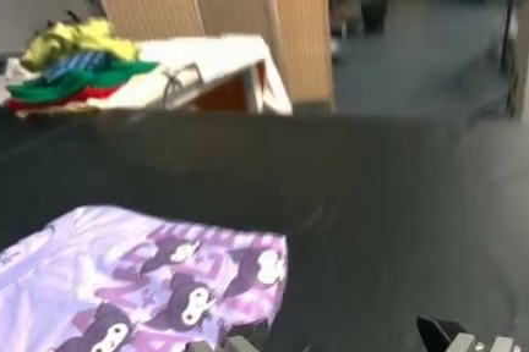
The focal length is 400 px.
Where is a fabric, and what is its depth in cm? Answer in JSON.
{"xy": [32, 93], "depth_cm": 83.1}
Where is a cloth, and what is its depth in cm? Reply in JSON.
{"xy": [65, 325], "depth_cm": 28.1}
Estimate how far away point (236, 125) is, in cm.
63.1
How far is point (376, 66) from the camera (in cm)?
353.1
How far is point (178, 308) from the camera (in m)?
0.285
